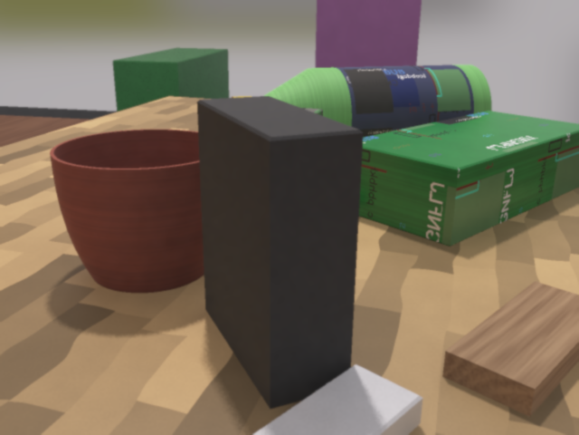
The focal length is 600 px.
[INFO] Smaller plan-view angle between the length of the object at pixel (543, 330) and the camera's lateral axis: 47°
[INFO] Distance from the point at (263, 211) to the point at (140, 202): 3.1 inches
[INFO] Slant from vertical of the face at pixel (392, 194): 0°
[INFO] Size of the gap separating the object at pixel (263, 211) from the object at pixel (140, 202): 0.5 inches
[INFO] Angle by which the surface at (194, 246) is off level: 76°
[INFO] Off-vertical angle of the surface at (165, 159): 4°
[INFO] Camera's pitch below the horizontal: 20°
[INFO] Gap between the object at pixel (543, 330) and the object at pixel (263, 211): 1.2 inches
